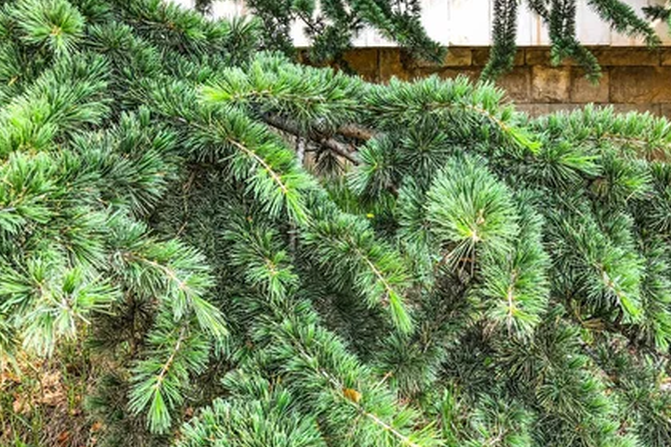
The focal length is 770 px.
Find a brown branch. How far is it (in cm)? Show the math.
Position in the image: (318, 136)
Opposite edges: (264, 118), (355, 149)
Apparent size = sqrt((355 - 264)^2 + (149 - 118)^2) = 96 px
Physical size: about 25.2 cm
Depth = focal length * physical size / apparent size = 770 * 25.2 / 96 = 202.1 cm
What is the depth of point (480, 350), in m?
2.00
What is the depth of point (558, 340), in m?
1.92
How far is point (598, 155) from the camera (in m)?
1.85
